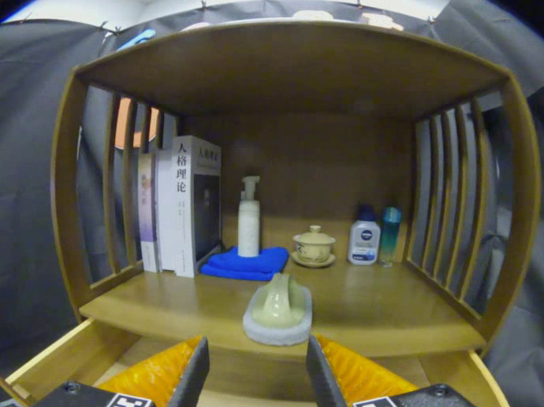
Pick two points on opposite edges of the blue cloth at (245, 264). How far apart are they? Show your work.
Real size: about 14.2 cm
Edge pixels: (205, 264), (285, 264)
Size in pixels = 285 - 205 = 80 px
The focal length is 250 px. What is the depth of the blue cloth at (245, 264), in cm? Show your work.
Depth = focal length * real size / size in pixels = 250 * 14.2 / 80 = 44.4 cm
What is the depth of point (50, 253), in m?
0.821
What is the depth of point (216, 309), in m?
0.312
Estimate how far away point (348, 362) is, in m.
0.109
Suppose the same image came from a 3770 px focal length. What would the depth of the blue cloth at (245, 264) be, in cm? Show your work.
Depth = focal length * real size / size in pixels = 3770 * 14.2 / 80 = 669.2 cm
